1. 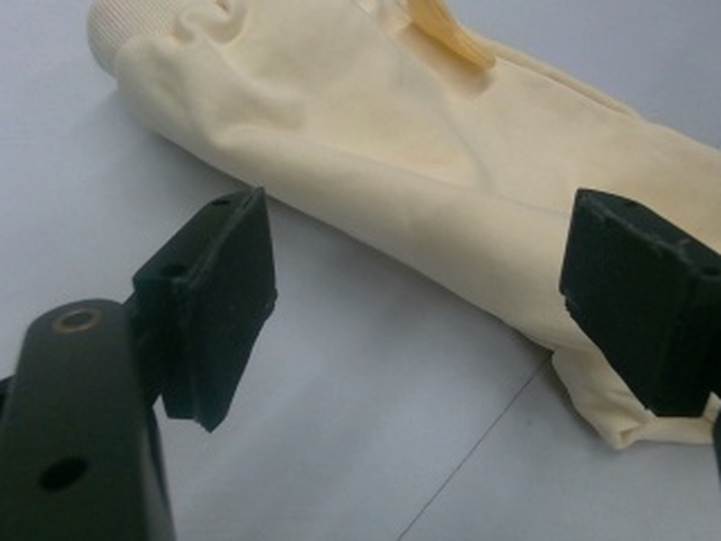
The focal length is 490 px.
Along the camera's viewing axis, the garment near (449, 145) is 195 millimetres out.
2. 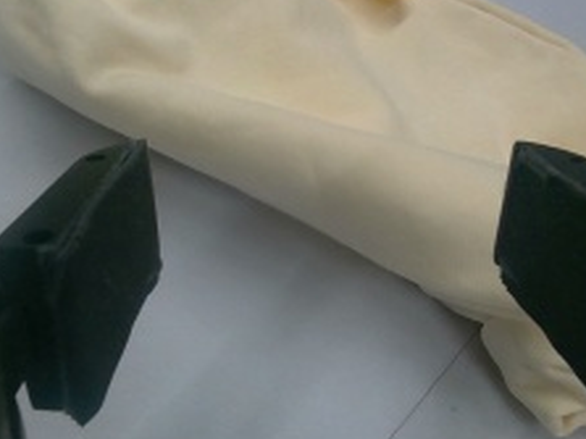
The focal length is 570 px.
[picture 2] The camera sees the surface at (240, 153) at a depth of 167 millimetres.
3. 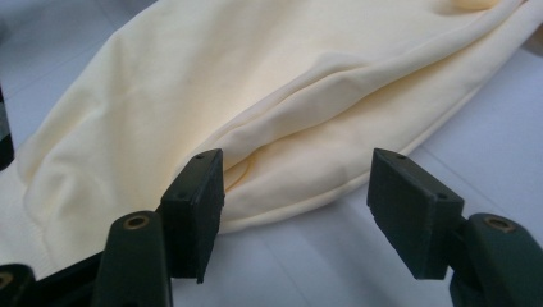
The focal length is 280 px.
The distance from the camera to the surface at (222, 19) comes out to 180 millimetres.
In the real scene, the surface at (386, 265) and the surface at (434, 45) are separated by 107 millimetres, point to point.
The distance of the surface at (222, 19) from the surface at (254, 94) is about 57 millimetres.
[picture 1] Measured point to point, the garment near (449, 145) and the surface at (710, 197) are 123 millimetres apart.
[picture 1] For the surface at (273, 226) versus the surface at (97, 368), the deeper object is the surface at (273, 226).
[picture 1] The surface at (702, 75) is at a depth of 280 millimetres.
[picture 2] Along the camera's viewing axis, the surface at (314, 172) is 163 millimetres out.
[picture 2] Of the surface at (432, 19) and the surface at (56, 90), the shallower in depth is the surface at (56, 90).
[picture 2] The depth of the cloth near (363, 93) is 202 millimetres.
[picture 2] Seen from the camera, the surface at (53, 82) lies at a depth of 179 millimetres.
